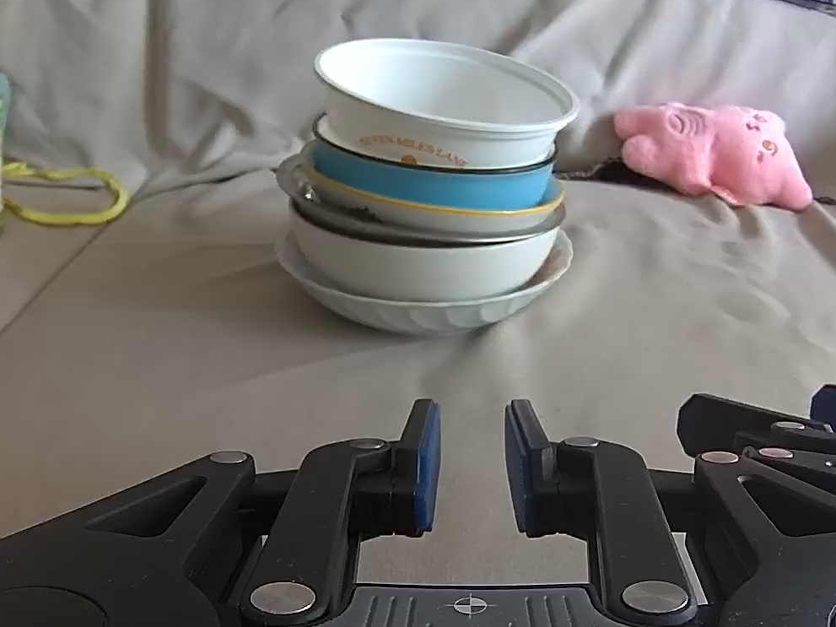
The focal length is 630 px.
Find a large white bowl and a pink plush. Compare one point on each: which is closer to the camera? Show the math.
Large white bowl: pixel (412, 273), depth ≈ 33.0 cm
Pink plush: pixel (735, 155), depth ≈ 68.0 cm
Comparison: 33.0 < 68.0
Closer to the camera: large white bowl
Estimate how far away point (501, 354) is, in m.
0.34
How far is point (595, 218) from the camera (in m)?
0.57
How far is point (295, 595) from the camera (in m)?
0.06
